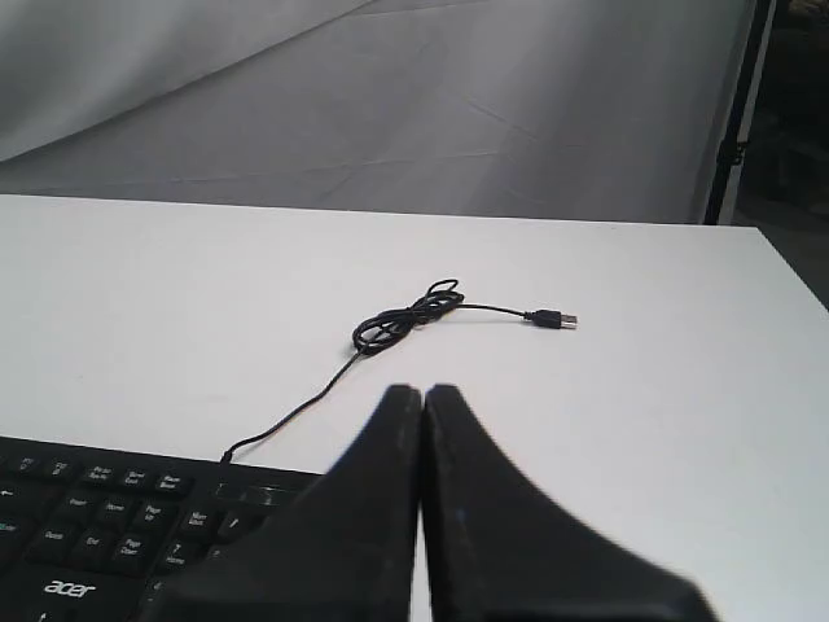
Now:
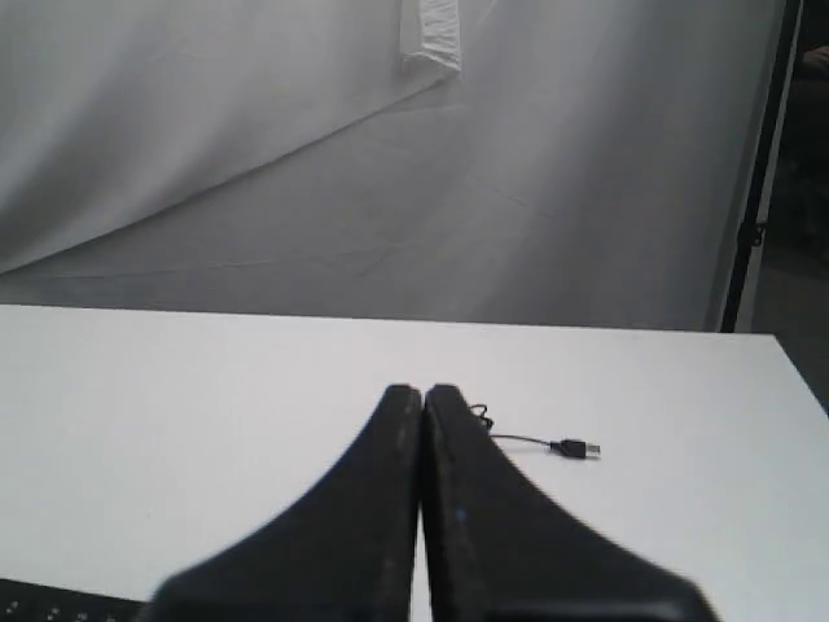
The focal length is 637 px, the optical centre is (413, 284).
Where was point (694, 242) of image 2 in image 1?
[674, 165]
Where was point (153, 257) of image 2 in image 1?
[106, 169]
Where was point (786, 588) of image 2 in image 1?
[774, 445]
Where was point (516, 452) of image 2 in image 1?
[488, 323]
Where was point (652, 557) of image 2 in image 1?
[630, 416]
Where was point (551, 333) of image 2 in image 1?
[527, 225]
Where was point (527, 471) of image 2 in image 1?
[500, 341]
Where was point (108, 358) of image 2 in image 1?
[46, 238]
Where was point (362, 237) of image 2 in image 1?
[330, 152]
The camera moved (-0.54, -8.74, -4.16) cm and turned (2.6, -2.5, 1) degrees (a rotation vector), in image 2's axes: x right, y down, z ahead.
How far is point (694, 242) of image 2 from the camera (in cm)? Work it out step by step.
In image 1: (674, 165)
Lens distortion: small
With the camera's turn undone = (674, 165) rotated by (-2.6, 2.5, -1) degrees = (703, 188)
Parallax in y = 188 − 242 = -54 px
Pixels from centre = 188 − 284 = -96 px
Depth = (focal length × move down − pixels from centre × move ahead) ÷ parallax = (637 × (-8.74) − (-96) × (-4.16)) ÷ (-54) = (-5567.38 − 399.36) ÷ (-54) = -5966.74 ÷ (-54) = 110.5 cm
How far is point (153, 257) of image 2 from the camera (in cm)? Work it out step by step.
In image 1: (106, 169)
Lens distortion: small
With the camera's turn undone = (106, 169) rotated by (-2.6, 2.5, -1) degrees = (140, 206)
Parallax in y = 206 − 257 = -51 px
Pixels from centre = 206 − 284 = -78 px
Depth = (focal length × move down − pixels from centre × move ahead) ÷ parallax = (637 × (-8.74) − (-78) × (-4.16)) ÷ (-51) = (-5567.38 − 324.48) ÷ (-51) = -5891.86 ÷ (-51) = 115.5 cm
